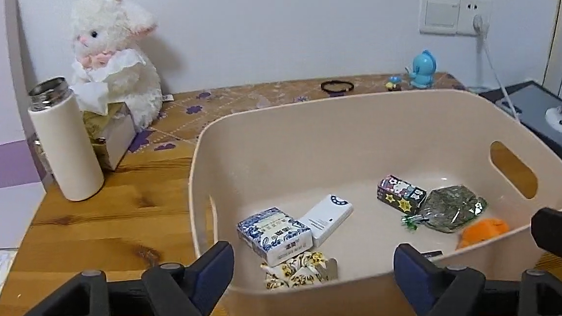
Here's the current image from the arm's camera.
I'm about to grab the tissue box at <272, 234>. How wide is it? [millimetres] Around 52 mm
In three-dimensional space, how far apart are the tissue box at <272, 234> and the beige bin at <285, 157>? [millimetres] Around 87 mm
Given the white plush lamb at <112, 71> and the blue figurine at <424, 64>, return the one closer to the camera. The white plush lamb
